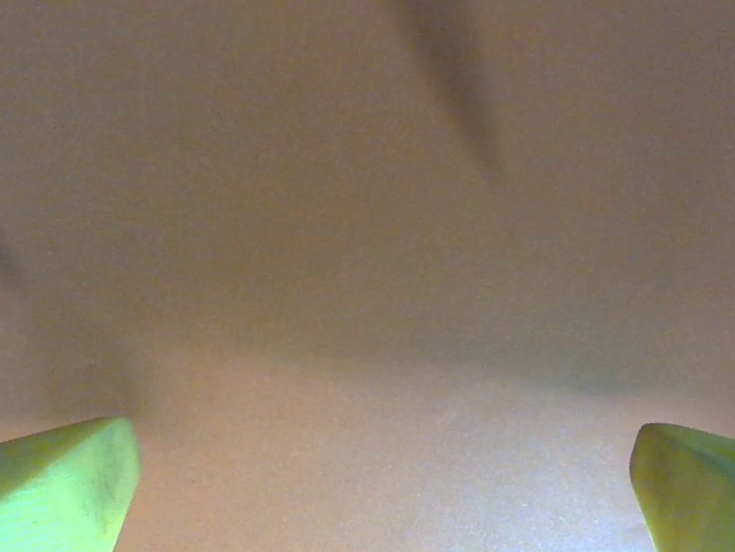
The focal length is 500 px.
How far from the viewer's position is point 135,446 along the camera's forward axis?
0.319ft

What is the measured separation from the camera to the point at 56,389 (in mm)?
103

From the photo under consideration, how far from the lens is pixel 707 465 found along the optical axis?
0.239ft

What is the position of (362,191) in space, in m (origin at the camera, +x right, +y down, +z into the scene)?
(-0.001, -0.016, 0.091)

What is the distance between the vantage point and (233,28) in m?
0.08

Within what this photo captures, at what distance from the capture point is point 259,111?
87mm

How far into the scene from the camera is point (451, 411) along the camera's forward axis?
0.345 feet

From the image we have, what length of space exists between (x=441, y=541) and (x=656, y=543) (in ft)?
0.15

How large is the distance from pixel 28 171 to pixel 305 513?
0.294 ft

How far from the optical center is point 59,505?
0.247 feet

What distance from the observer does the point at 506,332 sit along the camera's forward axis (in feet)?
0.33

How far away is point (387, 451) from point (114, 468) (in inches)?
2.10

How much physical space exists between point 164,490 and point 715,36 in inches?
5.54

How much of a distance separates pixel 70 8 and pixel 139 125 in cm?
2.1

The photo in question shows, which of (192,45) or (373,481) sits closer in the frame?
(192,45)

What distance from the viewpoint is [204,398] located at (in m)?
0.10

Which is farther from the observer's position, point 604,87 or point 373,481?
point 373,481

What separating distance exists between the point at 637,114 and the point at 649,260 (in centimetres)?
2.8

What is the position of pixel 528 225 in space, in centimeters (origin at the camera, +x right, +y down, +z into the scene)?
(3.1, -1.0, 9.4)

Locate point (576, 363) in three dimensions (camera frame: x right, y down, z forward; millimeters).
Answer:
(43, 18, 102)
